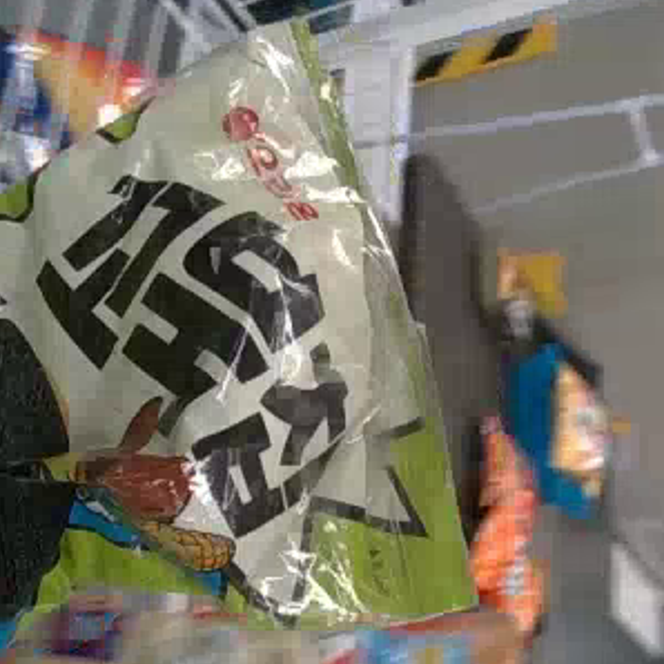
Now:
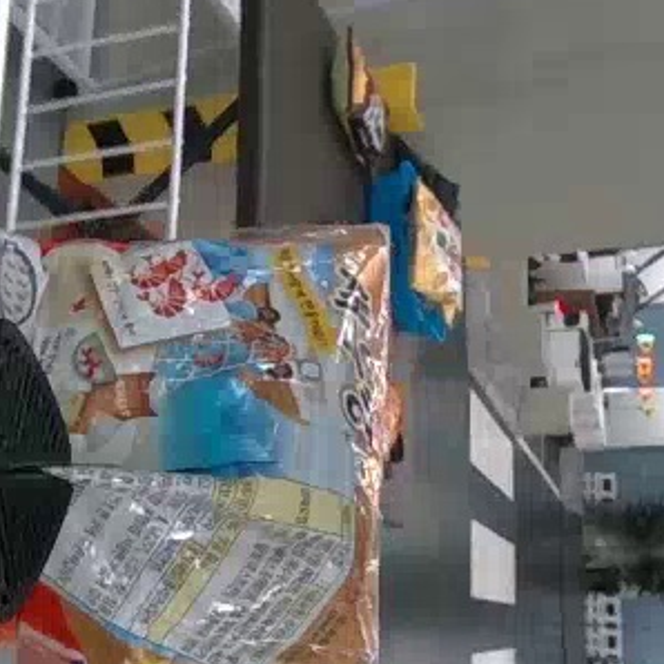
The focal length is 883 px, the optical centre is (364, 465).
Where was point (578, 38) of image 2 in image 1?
out of view
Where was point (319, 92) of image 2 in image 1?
[466, 286]
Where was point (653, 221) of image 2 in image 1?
out of view
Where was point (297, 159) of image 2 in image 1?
[447, 354]
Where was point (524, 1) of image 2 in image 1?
out of view
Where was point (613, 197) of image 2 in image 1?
out of view
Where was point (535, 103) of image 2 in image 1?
out of view
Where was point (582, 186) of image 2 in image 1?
out of view
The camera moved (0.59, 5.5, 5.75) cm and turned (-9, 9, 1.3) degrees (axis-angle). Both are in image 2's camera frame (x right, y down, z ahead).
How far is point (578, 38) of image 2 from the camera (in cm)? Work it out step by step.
In image 1: out of view, so can't triangulate
Depth ~ 159.2 cm
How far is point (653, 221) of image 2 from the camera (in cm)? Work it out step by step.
In image 1: out of view, so can't triangulate
Depth ~ 207.0 cm
